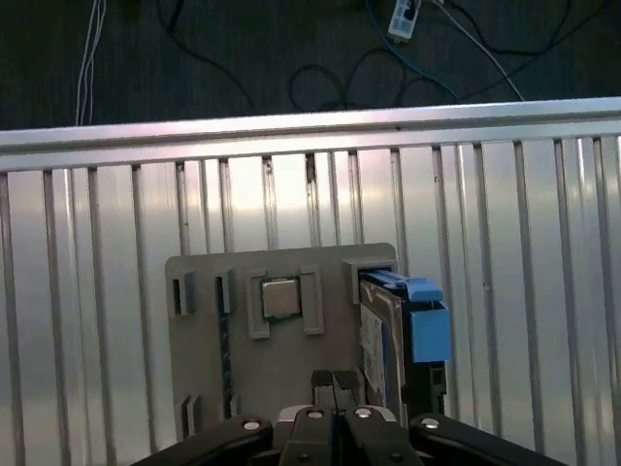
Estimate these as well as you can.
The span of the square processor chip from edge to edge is 31 mm.
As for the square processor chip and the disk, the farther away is the square processor chip.
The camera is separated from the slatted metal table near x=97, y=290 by 349 mm.
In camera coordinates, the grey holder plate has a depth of 344 mm.
